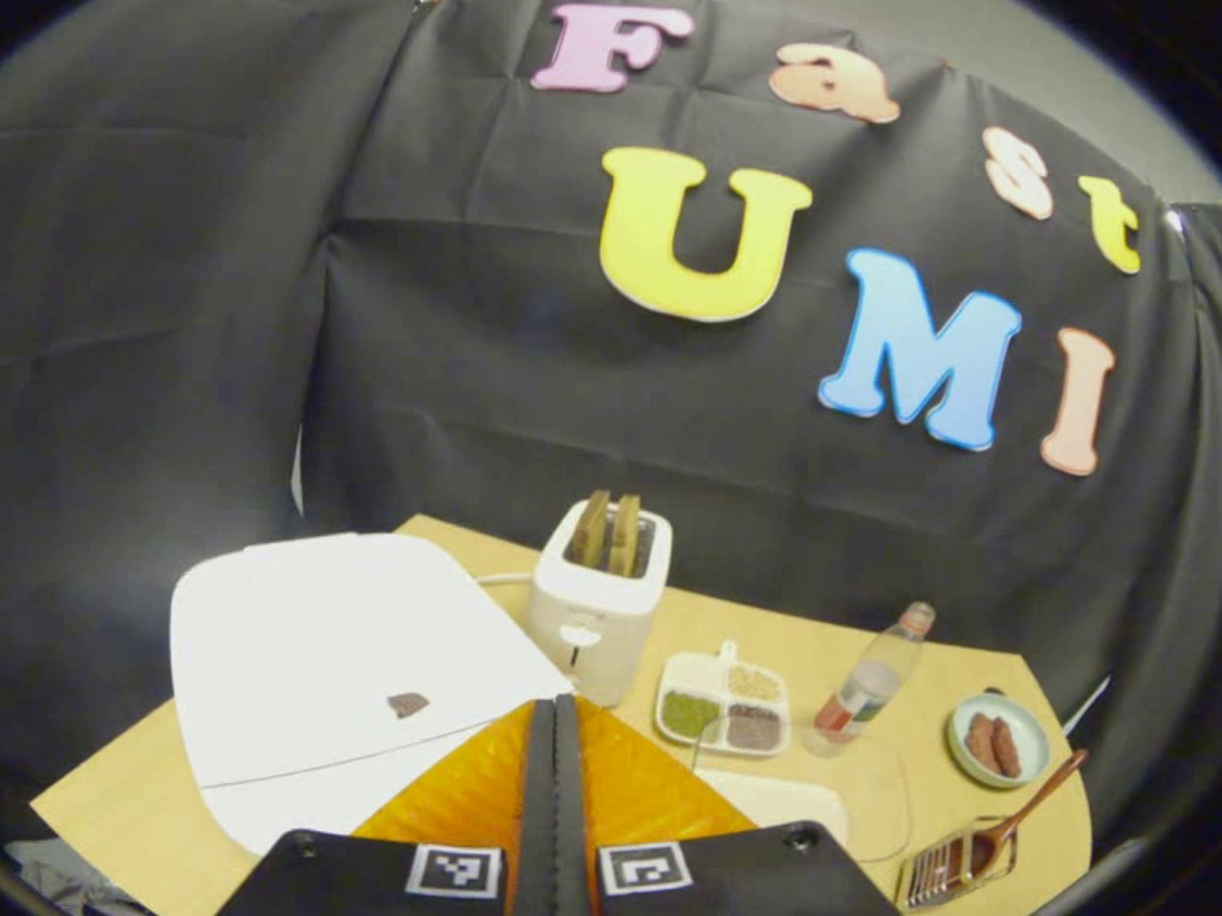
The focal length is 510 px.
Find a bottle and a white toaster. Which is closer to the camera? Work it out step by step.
Bottle: at (889, 660), depth ≈ 41.7 cm
White toaster: at (590, 604), depth ≈ 49.3 cm
Depths: 41.7 < 49.3
Answer: bottle
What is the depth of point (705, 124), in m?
0.665
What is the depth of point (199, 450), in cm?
73.7
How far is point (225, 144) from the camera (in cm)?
52.9
